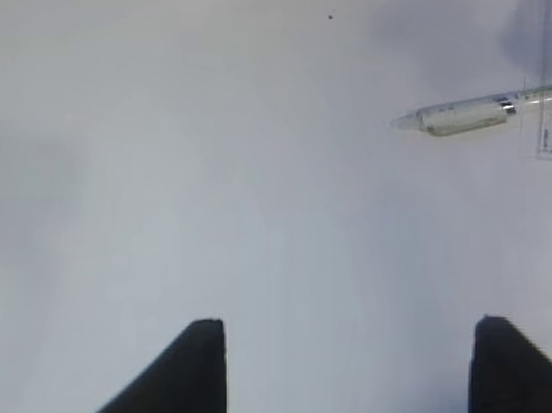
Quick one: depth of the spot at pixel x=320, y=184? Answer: Looks like 371 millimetres.
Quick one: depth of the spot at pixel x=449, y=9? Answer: Looks like 372 millimetres.
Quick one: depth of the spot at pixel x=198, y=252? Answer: Looks like 372 millimetres.
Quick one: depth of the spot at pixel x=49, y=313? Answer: Looks like 374 millimetres.
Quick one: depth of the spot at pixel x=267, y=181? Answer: Looks like 372 millimetres.
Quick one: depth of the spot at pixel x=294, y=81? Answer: Looks like 374 millimetres.
